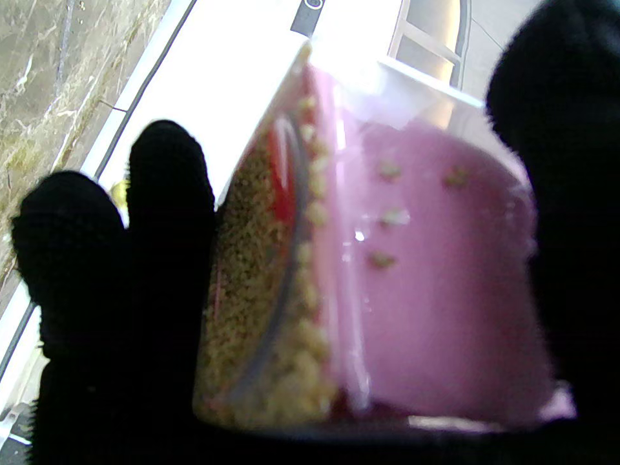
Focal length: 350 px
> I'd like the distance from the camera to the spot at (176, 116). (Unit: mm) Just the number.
501
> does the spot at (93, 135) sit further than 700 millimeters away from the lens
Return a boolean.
False
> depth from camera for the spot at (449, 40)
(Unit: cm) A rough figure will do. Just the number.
67
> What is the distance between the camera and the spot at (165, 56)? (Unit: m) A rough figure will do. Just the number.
0.53
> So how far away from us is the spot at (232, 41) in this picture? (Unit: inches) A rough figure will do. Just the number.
22
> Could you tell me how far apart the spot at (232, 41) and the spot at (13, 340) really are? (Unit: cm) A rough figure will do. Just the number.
51
